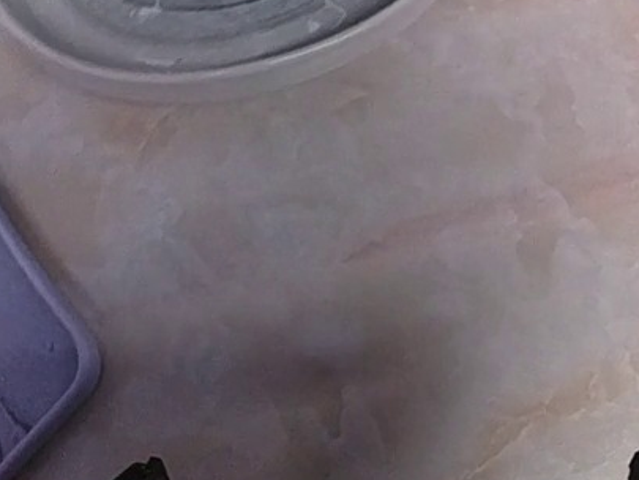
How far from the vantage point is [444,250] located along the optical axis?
0.522 ft

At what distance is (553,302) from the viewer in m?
0.15

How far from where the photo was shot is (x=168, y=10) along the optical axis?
0.568 feet

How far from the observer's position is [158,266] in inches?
6.30

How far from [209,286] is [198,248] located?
0.01m

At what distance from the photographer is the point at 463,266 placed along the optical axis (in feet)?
0.52

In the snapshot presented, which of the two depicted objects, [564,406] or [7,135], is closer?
[564,406]

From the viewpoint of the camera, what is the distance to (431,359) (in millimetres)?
151

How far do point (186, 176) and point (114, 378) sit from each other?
0.209ft

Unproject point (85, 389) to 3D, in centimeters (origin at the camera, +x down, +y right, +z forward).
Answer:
(4.2, -6.8, 14.7)

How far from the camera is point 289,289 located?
0.516 ft

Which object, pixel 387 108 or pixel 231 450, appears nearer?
pixel 231 450

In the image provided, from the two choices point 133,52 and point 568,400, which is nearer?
point 568,400

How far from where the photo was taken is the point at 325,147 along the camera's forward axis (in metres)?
0.17

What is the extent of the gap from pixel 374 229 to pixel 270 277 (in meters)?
0.03

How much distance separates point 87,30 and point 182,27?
0.04 m

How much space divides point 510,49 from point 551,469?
0.452 feet

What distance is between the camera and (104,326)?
0.511 feet

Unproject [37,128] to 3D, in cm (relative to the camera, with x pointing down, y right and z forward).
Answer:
(-3.7, -9.8, 17.4)

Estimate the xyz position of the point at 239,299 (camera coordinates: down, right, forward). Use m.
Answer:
(0.017, -0.023, 0.157)

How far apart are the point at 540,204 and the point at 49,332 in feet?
0.51
